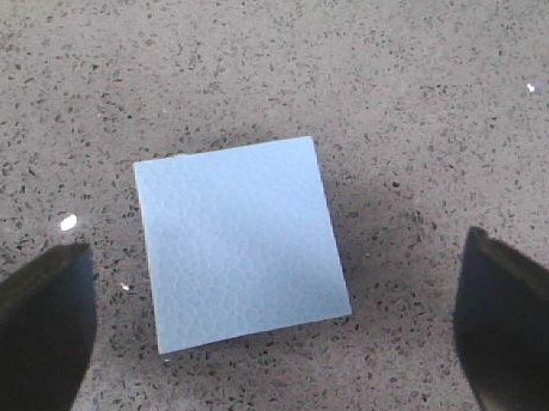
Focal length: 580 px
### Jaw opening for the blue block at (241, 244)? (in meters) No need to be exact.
approximately 0.06 m

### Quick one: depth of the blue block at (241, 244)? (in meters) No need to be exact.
approximately 0.18 m

